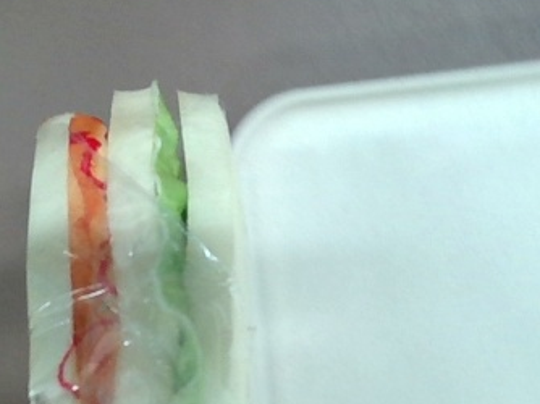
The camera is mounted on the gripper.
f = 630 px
[INFO] Euclidean distance pixel column 502, row 65 to the sandwich near column 135, row 357: 20.5 centimetres
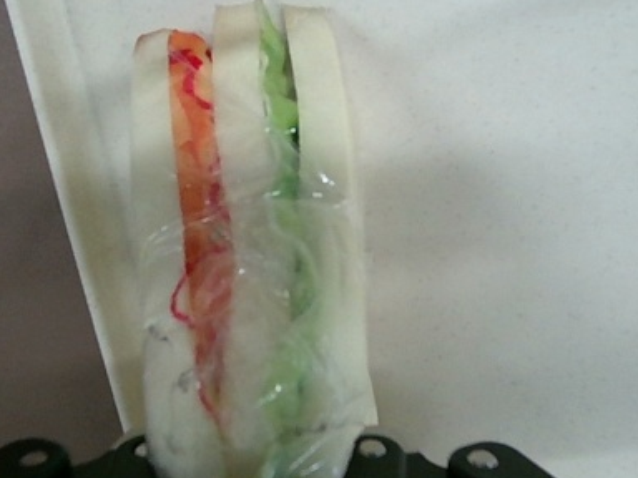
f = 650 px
[INFO] Euclidean distance pixel column 142, row 27 to the cream tray near column 592, row 83: 12.2 centimetres
